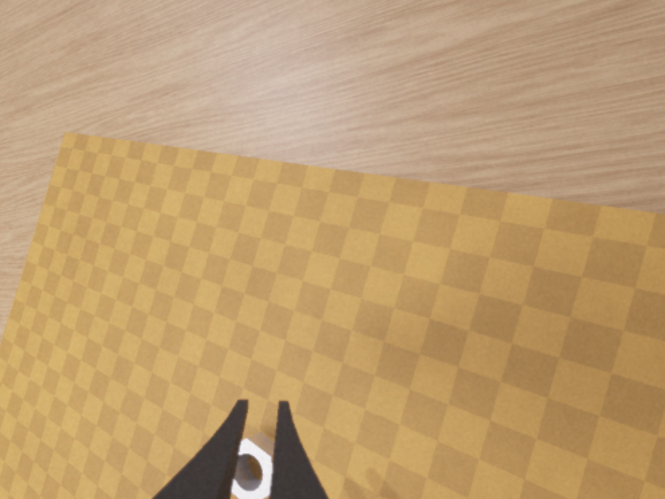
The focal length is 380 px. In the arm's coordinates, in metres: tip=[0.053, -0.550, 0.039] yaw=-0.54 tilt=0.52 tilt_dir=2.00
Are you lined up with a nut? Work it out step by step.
Nut: pixel (244, 474)
Spot straight below the gripper: (309, 387)
Offset right in the picture ≈ -0.031 m
Offset up in the picture ≈ -0.043 m
Picture right, in the arm's axes = (cos(yaw), sin(yaw)) = (cos(-0.54), sin(-0.54)) = (0.858, -0.514)
Picture up, in the arm's axes = (-sin(yaw), cos(yaw)) = (0.514, 0.858)
Move = offset right × picture right + offset up × picture up = -0.031 × (0.858, -0.514) + (-0.043) × (0.514, 0.858) = (-0.049, -0.021) m
Target = tip + move = (0.053, -0.550) + (-0.049, -0.021) = (0.004, -0.571) m
Distance to move = √((-0.049)² + (-0.021)²) = 0.053 m
Lined up (within 0.02 m)? 0.053 ≥ 0.02, so no
